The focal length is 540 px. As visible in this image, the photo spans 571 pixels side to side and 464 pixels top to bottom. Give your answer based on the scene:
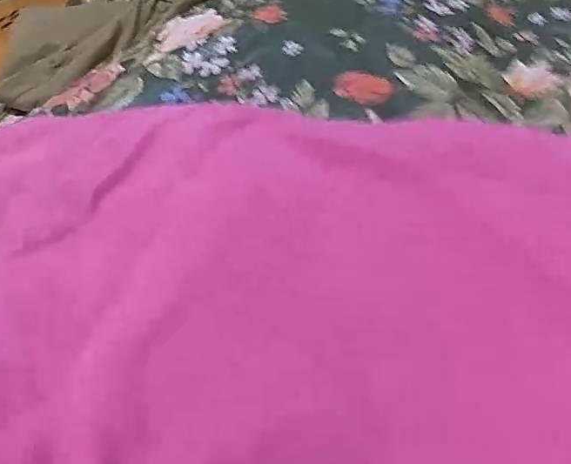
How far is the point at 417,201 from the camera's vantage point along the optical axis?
0.576 ft

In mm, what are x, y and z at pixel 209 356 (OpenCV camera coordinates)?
(-20, 31, 134)

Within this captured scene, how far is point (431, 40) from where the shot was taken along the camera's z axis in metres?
0.282

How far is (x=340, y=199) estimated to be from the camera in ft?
0.583

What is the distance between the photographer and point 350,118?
25.5 cm

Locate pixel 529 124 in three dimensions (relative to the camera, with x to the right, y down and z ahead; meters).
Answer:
(0.116, -0.058, 0.242)

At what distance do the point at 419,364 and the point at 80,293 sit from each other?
0.100m

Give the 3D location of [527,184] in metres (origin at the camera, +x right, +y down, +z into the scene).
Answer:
(0.083, -0.020, 0.174)

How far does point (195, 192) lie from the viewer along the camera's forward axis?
183 millimetres

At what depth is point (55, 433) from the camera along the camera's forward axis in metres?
0.117

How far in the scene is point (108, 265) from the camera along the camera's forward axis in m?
0.162

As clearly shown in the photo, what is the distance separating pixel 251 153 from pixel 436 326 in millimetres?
94

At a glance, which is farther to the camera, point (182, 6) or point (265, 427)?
point (182, 6)

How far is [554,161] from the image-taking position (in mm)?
178

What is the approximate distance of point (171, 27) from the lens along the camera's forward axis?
0.342m

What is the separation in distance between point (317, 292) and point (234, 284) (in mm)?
23

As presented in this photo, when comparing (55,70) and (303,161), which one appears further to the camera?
(55,70)

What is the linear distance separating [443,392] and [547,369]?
0.031 metres

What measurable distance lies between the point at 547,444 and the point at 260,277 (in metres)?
0.091

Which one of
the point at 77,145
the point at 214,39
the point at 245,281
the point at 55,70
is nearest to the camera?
the point at 245,281

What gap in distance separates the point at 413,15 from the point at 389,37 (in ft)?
0.095

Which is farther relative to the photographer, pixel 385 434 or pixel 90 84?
pixel 90 84

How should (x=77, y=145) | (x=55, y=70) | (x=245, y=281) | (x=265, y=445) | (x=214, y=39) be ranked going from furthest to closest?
(x=55, y=70) > (x=214, y=39) > (x=77, y=145) > (x=245, y=281) > (x=265, y=445)
